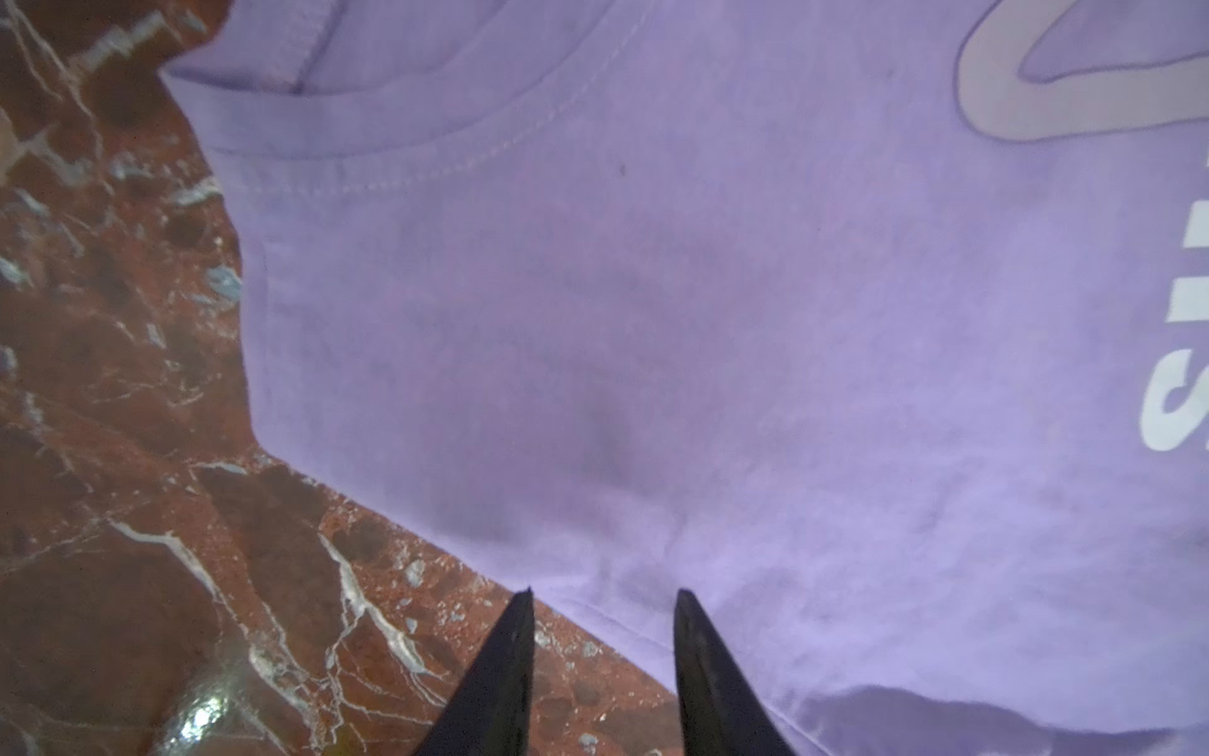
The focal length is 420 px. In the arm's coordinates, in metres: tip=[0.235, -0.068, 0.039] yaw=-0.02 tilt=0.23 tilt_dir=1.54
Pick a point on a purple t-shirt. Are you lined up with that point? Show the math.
Purple t-shirt: at (728, 297)
Spot straight below the gripper: (598, 532)
Offset right in the image ≈ 0.033 m
Offset up in the image ≈ 0.065 m
Image right, in the arm's axes = (cos(yaw), sin(yaw)) = (cos(-0.02), sin(-0.02)) = (1.000, -0.020)
Image up, in the arm's axes = (-sin(yaw), cos(yaw)) = (0.020, 1.000)
Move = offset right * image right + offset up * image up = 0.033 * (1.000, -0.020) + 0.065 * (0.020, 1.000) = (0.034, 0.064) m
Target = tip + move = (0.235, -0.068) + (0.034, 0.064) = (0.269, -0.004) m
Length of the move = sqrt(0.034^2 + 0.064^2) = 0.072 m
Lined up (within 0.02 m)? 0.072 >= 0.02, so no
